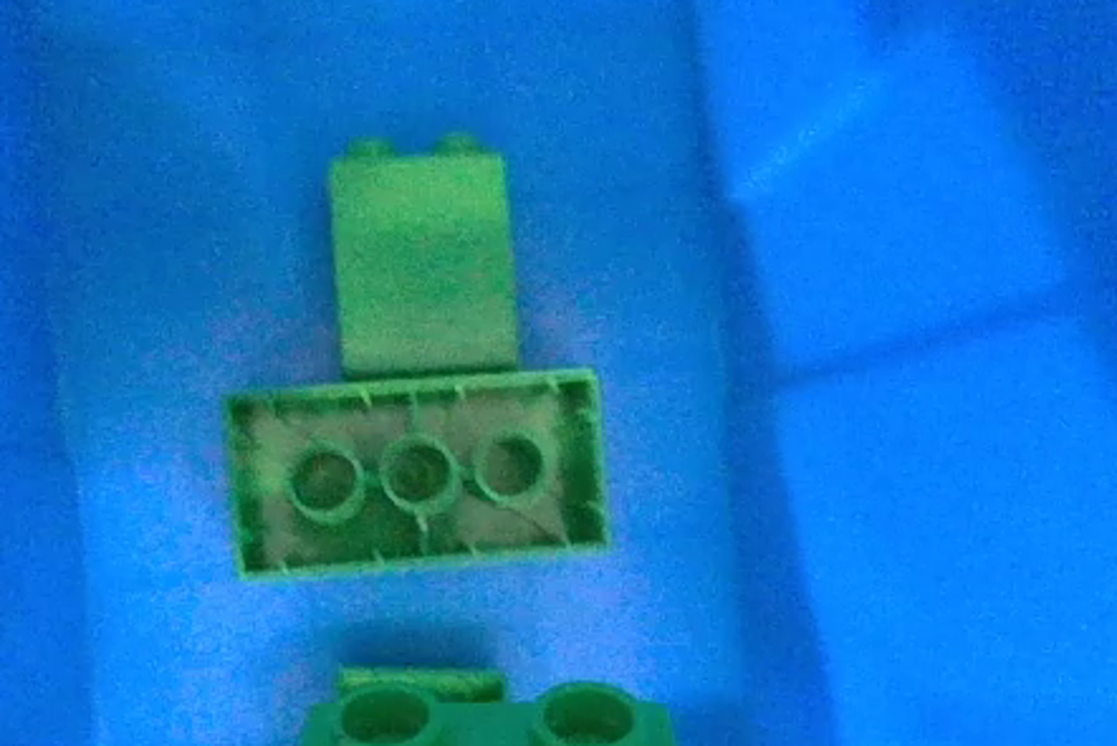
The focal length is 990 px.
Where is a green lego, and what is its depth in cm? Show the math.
Position in the image: (420, 218)
Opposite edges: (416, 155), (432, 372)
Span in the image = sqrt((432 - 416)^2 + (372 - 155)^2) = 218 px
Actual span: about 3.9 cm
Depth = focal length * actual span / span in the image = 990 * 3.9 / 218 = 17.7 cm
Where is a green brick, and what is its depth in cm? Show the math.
Position in the image: (466, 469)
Opposite edges: (234, 486), (602, 458)
Span in the image = sqrt((602 - 234)^2 + (486 - 458)^2) = 369 px
Actual span: about 6.3 cm
Depth = focal length * actual span / span in the image = 990 * 6.3 / 369 = 16.9 cm
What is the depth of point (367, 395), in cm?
16.6
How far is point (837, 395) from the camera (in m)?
0.155
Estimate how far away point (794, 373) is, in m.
0.169
